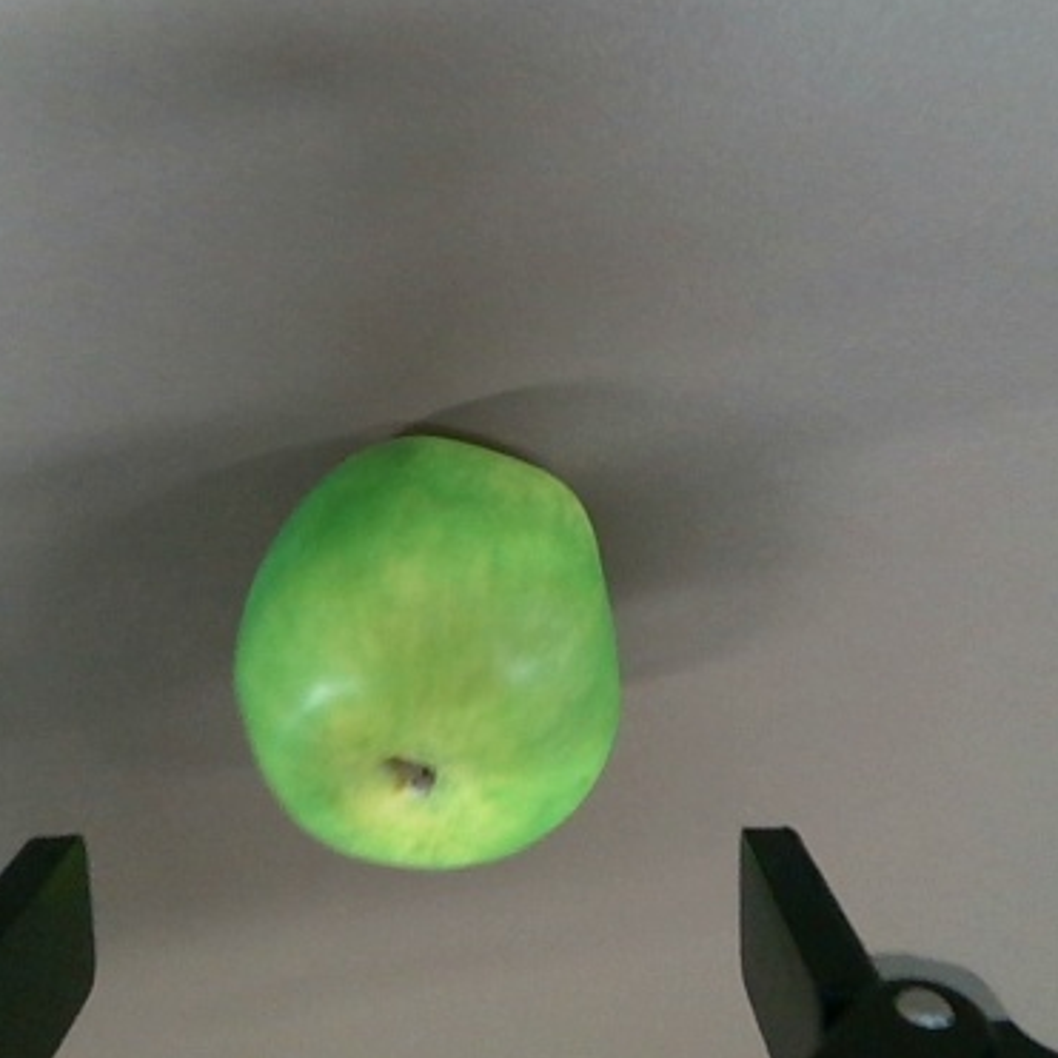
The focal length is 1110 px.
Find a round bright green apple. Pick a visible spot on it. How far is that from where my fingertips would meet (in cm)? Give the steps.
Where the fingertips would meet: pixel (416, 851), depth: about 16.4 cm
Round bright green apple: pixel (429, 685), depth: about 19.8 cm
Ahead = object depth - fingertip depth = 19.8 - 16.4 = 3.4 cm
Right of the fingertips: about 0.0 cm
Down from the fingertips: about -1.7 cm
Distance = sqrt(ahead^2 + right^2 + down^2) = sqrt(3.4^2 + 0.0^2 + (-1.7)^2) = 3.8 cm
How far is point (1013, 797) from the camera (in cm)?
29.0
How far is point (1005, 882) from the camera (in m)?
0.303
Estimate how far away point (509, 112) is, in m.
0.218
